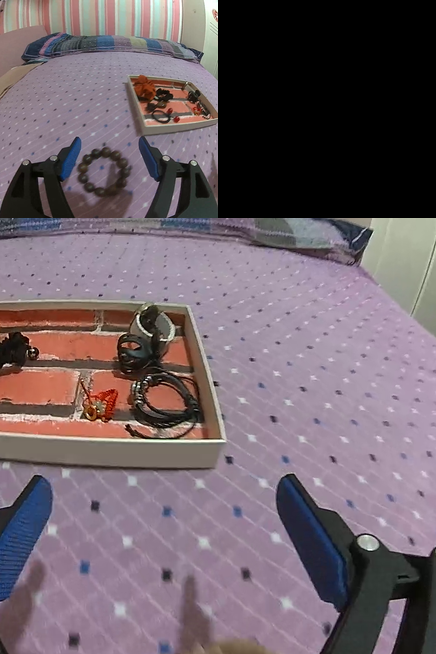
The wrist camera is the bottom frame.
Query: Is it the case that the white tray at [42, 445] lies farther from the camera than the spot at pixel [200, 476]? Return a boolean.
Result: false
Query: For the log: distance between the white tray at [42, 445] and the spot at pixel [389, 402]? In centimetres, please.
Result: Roughly 40.9 cm in a straight line.
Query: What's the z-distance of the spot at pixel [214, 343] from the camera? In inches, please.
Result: It's about 15.4 in away.
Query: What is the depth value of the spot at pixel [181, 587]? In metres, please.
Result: It's roughly 0.183 m from the lens.
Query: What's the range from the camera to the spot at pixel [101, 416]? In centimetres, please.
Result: 26.6 cm, roughly.
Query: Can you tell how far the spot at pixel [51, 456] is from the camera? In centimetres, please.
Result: Depth: 21.3 cm.
